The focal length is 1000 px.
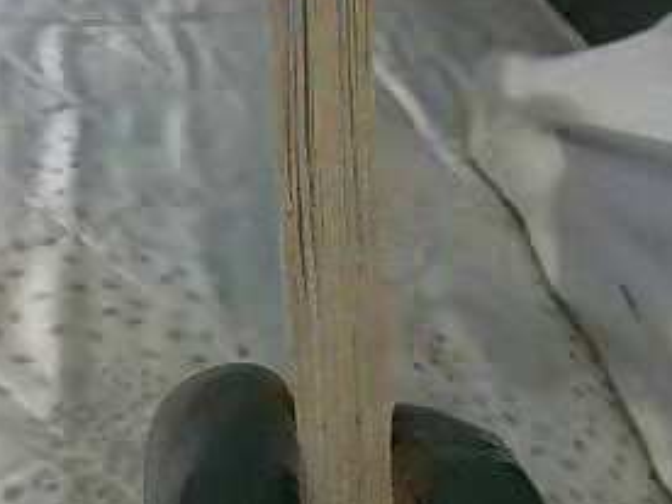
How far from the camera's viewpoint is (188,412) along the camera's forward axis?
0.082 m

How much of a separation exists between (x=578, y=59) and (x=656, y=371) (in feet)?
0.949

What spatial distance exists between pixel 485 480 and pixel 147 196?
18.23 inches

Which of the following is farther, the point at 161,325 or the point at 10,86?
the point at 10,86

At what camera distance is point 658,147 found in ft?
1.843

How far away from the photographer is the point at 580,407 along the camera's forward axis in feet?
1.728

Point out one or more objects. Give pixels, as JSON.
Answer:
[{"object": "book", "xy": [329, 269]}]

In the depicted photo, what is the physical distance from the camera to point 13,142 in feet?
1.674

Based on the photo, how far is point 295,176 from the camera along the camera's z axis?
0.295 feet

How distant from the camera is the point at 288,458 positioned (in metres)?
0.074

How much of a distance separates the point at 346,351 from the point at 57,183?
43.9 centimetres

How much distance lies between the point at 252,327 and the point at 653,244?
0.716 ft

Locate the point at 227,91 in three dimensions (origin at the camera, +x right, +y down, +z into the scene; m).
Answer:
(-0.075, -0.107, 0.678)

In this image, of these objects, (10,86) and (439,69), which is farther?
(439,69)

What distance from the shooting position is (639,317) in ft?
1.704

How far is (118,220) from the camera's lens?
487mm

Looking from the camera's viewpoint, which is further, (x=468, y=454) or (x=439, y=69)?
(x=439, y=69)

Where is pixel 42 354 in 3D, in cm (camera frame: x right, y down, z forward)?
(-11.7, 4.0, 38.3)
